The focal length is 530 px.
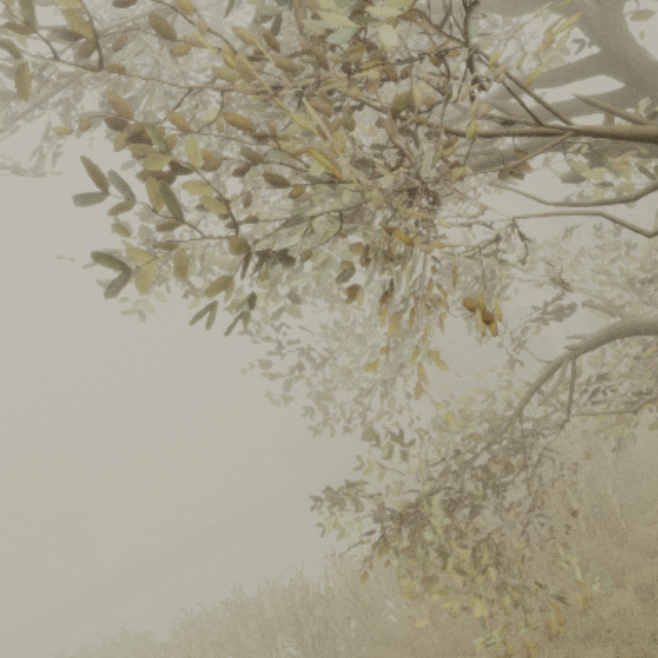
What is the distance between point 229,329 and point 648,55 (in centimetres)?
558

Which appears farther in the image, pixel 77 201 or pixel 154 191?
pixel 154 191

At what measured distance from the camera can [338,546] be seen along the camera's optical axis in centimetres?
2640

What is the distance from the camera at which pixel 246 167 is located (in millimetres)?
2978

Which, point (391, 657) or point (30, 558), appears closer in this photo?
point (391, 657)

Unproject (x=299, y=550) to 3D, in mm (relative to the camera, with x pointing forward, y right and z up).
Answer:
(29720, -1513, -11626)

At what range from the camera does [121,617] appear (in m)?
34.3

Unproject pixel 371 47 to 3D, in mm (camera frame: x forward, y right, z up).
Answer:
(3262, 273, 1807)

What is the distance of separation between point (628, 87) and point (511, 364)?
5.47 meters

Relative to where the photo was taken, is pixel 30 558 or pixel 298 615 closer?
pixel 298 615

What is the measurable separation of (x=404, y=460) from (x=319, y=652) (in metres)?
6.54

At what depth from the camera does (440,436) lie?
8.93 m

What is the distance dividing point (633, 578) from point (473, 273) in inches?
239

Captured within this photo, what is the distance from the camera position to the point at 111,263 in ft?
9.03

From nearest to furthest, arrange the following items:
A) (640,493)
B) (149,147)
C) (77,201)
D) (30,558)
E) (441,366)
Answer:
(77,201) → (149,147) → (441,366) → (640,493) → (30,558)

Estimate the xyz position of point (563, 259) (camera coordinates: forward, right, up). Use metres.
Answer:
(8.99, 4.04, 1.22)

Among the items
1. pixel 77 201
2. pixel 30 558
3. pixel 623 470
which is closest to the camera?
pixel 77 201

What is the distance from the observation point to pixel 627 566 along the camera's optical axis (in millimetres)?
9598

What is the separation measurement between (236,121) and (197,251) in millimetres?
3488
